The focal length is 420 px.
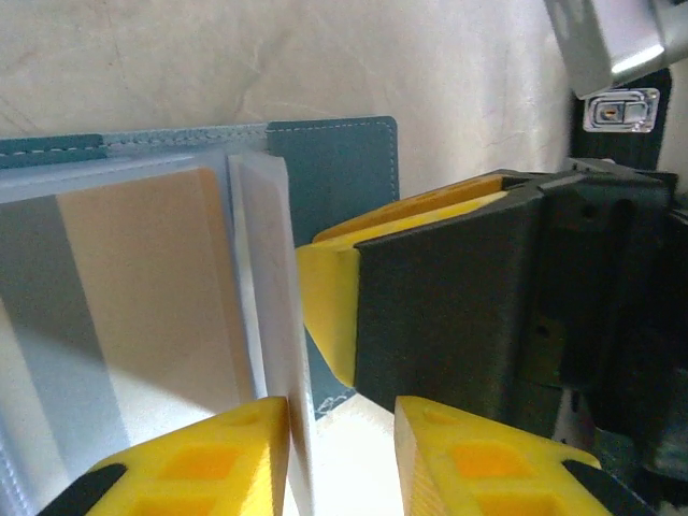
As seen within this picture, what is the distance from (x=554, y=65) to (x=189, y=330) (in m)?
0.269

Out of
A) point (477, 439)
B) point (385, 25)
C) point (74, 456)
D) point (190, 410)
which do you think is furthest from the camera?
point (385, 25)

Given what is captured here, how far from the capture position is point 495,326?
0.264ft

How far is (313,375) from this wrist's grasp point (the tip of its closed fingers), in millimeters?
67

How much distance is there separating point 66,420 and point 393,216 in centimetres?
10.1

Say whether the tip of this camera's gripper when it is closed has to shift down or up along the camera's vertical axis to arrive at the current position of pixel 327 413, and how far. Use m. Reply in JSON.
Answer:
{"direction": "down", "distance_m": 0.027}

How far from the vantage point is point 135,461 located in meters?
0.064

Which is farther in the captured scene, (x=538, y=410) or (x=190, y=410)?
(x=190, y=410)

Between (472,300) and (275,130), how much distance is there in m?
0.077

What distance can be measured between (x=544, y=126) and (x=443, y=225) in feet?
0.758

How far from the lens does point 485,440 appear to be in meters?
0.070

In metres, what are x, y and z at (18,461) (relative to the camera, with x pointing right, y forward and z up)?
(-0.071, 0.094, -0.045)

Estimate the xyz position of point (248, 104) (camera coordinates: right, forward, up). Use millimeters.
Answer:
(-25, 117, 43)

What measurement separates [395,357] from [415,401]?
12 millimetres

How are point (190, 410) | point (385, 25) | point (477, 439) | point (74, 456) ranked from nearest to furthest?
point (477, 439) < point (74, 456) < point (190, 410) < point (385, 25)

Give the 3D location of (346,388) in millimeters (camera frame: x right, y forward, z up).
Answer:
(4, 174, -53)

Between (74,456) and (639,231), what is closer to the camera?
(639,231)

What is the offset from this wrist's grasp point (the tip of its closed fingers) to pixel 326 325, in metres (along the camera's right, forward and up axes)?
(-0.004, 0.009, 0.019)

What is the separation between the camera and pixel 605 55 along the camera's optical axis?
94 millimetres

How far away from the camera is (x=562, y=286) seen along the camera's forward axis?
8.0 cm

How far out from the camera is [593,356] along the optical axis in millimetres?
82

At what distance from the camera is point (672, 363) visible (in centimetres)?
6.4

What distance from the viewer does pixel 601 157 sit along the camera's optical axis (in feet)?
0.943

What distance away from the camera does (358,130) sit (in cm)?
15.0

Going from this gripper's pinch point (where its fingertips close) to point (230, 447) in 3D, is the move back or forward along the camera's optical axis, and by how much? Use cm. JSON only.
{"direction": "back", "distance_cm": 2.4}

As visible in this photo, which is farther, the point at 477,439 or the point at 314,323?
the point at 314,323

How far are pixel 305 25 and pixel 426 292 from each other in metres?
0.090
